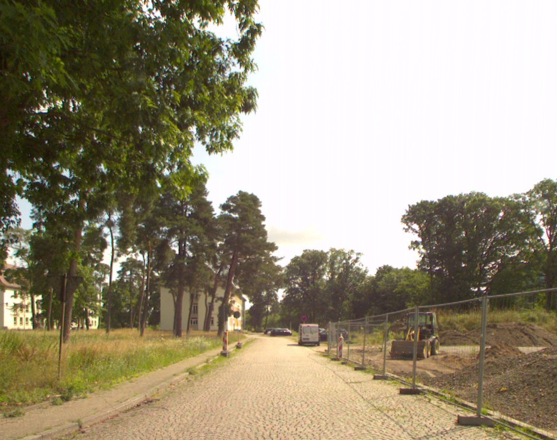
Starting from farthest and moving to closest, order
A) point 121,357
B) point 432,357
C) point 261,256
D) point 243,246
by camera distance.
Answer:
point 243,246, point 261,256, point 432,357, point 121,357

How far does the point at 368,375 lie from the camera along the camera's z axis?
15039mm

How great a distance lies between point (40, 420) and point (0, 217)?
10.7ft

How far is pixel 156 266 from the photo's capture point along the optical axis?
2124 inches

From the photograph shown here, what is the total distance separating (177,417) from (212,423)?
853 mm

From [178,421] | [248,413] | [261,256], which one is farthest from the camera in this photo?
[261,256]

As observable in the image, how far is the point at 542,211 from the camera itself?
83061mm

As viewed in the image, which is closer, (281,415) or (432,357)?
(281,415)

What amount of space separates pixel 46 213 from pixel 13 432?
4.56m

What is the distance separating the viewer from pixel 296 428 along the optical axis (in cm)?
657

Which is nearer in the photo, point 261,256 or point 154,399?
point 154,399

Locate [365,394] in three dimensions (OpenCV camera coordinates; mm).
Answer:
(1950, 3873, 10345)

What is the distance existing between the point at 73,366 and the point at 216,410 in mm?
5252

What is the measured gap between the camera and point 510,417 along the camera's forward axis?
7384 millimetres

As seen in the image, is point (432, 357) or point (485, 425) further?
point (432, 357)

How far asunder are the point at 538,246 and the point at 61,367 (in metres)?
85.5

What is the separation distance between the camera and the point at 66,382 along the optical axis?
384 inches

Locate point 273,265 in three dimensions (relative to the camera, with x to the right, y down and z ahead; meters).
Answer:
(-0.98, 6.46, 67.08)

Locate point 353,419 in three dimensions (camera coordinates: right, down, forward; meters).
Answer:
(1.20, 3.16, 7.29)

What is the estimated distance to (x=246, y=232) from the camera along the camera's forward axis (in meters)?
58.0

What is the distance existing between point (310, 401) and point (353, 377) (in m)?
5.40

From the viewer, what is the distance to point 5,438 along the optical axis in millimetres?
5852

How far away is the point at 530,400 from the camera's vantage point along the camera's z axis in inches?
365
